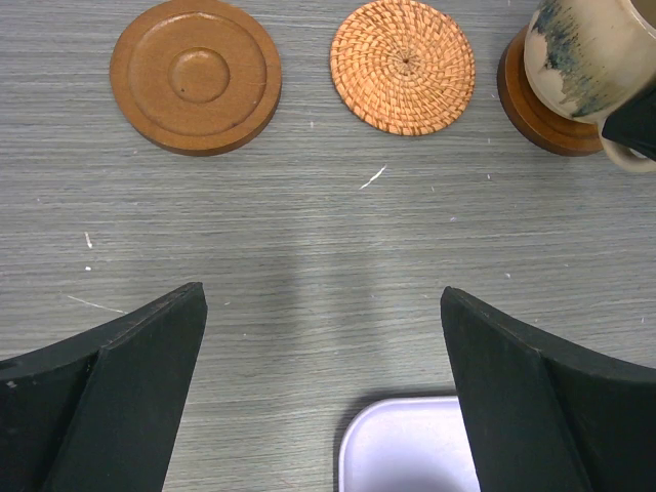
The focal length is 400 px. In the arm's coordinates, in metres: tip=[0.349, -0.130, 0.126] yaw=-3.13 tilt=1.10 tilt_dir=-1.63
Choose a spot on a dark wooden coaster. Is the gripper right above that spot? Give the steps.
Dark wooden coaster: at (543, 113)
Going straight down, the gripper lands at: (302, 310)
Offset right in the picture ≈ 0.168 m
Offset up in the picture ≈ 0.139 m
Picture right, in the arm's axes = (cos(yaw), sin(yaw)) = (cos(-3.13), sin(-3.13)) = (-1.000, -0.012)
Picture up, in the arm's axes = (-sin(yaw), cos(yaw)) = (0.012, -1.000)
Move = offset right · picture right + offset up · picture up = 0.168 · (-1.000, -0.012) + 0.139 · (0.012, -1.000) = (-0.166, -0.141) m
Target = tip + move = (0.349, -0.130) + (-0.166, -0.141) = (0.183, -0.271) m
Distance to move = √((-0.166)² + (-0.141)²) = 0.218 m
Lined up (within 0.02 m)? 0.218 ≥ 0.02, so no
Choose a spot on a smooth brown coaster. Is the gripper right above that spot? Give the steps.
Smooth brown coaster: at (195, 74)
Going straight down, the gripper lands at: (302, 310)
Offset right in the picture ≈ -0.075 m
Offset up in the picture ≈ 0.154 m
Picture right, in the arm's axes = (cos(yaw), sin(yaw)) = (cos(-3.13), sin(-3.13)) = (-1.000, -0.012)
Picture up, in the arm's axes = (-sin(yaw), cos(yaw)) = (0.012, -1.000)
Move = offset right · picture right + offset up · picture up = -0.075 · (-1.000, -0.012) + 0.154 · (0.012, -1.000) = (0.077, -0.153) m
Target = tip + move = (0.349, -0.130) + (0.077, -0.153) = (0.426, -0.283) m
Distance to move = √(0.077² + (-0.153)²) = 0.171 m
Lined up (within 0.02 m)? 0.171 ≥ 0.02, so no
